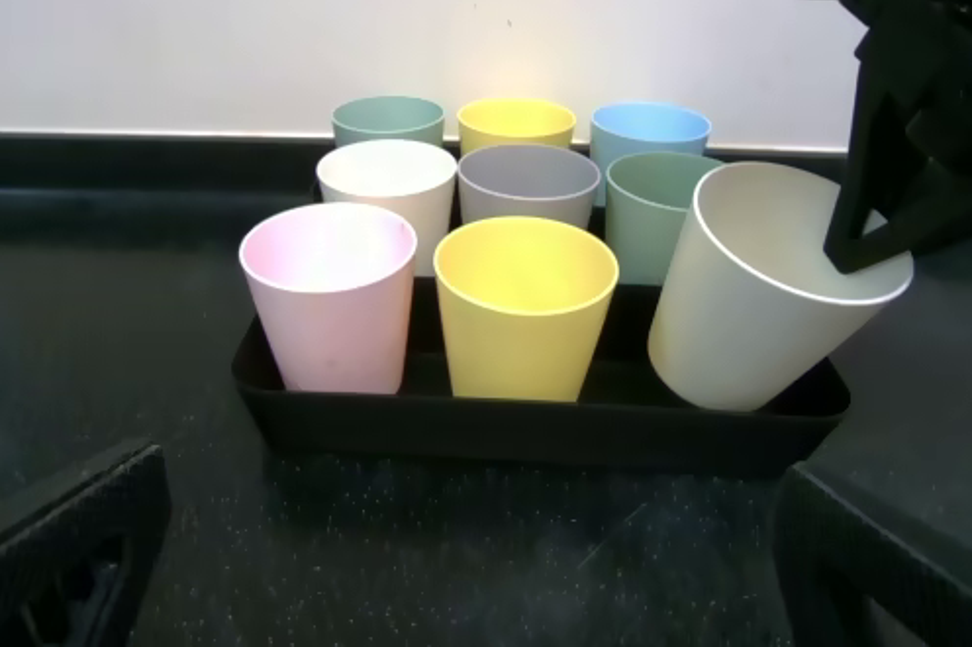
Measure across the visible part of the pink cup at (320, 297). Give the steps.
Actual span ≈ 7.0 cm
Edges: (252, 295), (410, 300)
Apparent span = √((410 - 252)² + (300 - 295)²) = 158 px
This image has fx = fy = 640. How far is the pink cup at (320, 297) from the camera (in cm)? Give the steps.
Depth = focal length × actual span / apparent span = 640 × 7.0 / 158 = 28.4 cm
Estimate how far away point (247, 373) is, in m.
0.302
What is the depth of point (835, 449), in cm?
30.0
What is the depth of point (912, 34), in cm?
17.2
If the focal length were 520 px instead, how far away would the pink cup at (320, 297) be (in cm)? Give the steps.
Depth = focal length × actual span / apparent span = 520 × 7.0 / 158 = 23.0 cm
